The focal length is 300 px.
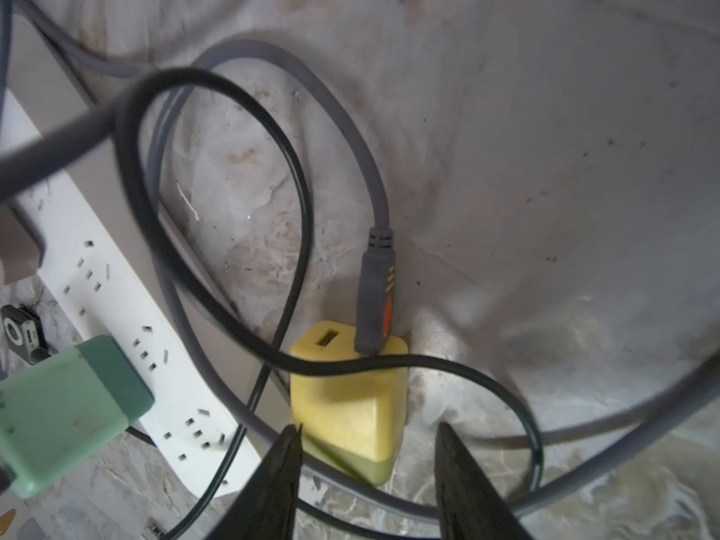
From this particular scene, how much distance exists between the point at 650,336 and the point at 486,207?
57mm

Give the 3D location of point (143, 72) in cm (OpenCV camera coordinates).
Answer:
(-9.2, -7.9, 13.1)

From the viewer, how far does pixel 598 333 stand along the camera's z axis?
89mm

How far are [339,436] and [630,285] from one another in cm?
9.6

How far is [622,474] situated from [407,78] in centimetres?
13.8

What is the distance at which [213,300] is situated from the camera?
0.064 meters

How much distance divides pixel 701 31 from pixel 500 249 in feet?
0.199

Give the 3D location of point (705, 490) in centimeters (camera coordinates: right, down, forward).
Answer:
(10.5, 6.2, 8.9)

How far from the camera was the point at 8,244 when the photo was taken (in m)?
0.139

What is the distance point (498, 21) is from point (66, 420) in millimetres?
199

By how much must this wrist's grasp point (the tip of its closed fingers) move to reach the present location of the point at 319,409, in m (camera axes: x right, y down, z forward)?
(-0.016, -0.008, 0.004)

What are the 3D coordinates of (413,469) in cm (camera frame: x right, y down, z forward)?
(2.4, 8.2, 13.4)

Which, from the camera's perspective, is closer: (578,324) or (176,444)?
(578,324)

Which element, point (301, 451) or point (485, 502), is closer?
point (485, 502)

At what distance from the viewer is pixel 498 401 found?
0.108 metres

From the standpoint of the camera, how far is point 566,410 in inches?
3.92

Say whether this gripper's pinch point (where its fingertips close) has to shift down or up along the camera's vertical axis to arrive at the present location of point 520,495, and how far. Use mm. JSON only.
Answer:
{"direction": "down", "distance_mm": 31}

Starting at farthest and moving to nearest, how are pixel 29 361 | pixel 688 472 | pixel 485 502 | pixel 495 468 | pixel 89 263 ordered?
pixel 29 361 → pixel 89 263 → pixel 495 468 → pixel 688 472 → pixel 485 502

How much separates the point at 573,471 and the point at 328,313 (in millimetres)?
103

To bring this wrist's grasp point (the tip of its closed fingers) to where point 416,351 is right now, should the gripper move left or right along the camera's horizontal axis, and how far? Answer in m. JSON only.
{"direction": "right", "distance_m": 0.019}

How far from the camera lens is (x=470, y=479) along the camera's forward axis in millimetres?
70

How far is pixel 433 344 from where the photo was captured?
0.112 metres

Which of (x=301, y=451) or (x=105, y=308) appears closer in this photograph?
(x=301, y=451)

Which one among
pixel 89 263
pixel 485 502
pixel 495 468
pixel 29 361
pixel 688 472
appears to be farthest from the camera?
pixel 29 361

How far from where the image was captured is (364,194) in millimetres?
106

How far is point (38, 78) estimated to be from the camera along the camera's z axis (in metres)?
0.132

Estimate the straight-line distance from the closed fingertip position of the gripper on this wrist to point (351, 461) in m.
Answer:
0.011
